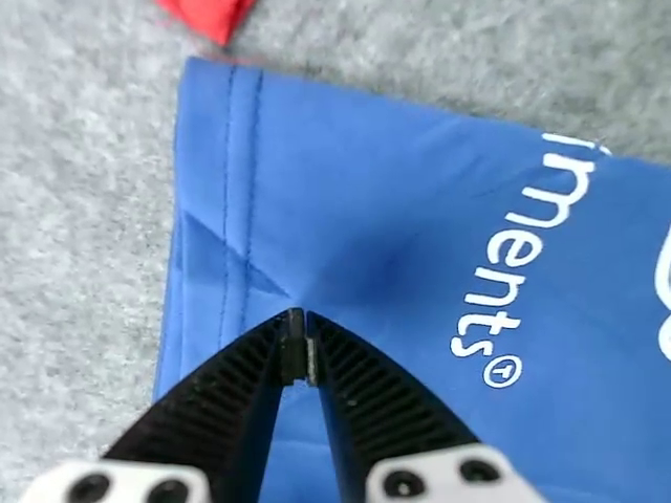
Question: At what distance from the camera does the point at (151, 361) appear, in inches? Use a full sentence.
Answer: Looking through the camera, the point at (151, 361) is about 6 inches away.

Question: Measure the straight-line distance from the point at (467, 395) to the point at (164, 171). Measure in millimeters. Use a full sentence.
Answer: The point at (467, 395) and the point at (164, 171) sit about 113 millimeters from each other.

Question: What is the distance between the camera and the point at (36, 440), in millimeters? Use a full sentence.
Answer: Measured from the camera, the point at (36, 440) is 173 millimeters away.

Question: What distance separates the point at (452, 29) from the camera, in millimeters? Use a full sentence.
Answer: In camera coordinates, the point at (452, 29) has a depth of 109 millimeters.

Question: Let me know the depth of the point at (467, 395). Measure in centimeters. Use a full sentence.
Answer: Seen from the camera, the point at (467, 395) lies at a depth of 15 centimeters.

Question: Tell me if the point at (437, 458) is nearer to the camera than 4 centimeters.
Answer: No

